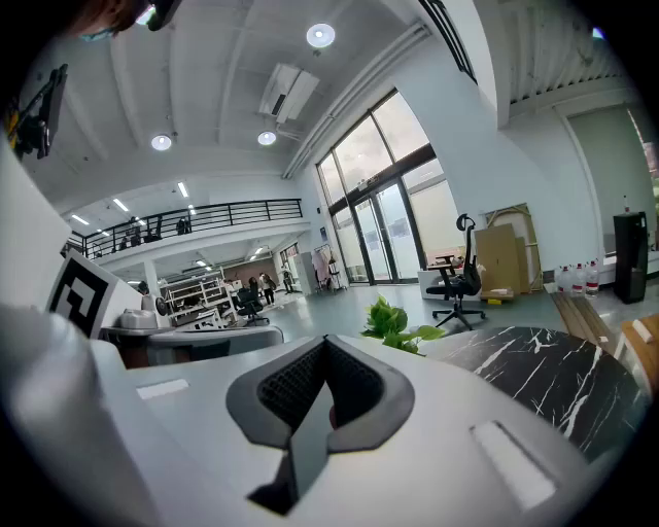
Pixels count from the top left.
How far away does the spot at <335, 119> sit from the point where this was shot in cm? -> ~325 cm
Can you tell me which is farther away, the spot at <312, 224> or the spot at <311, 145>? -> The spot at <312, 224>
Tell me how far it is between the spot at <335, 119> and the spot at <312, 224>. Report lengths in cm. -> ~321 cm
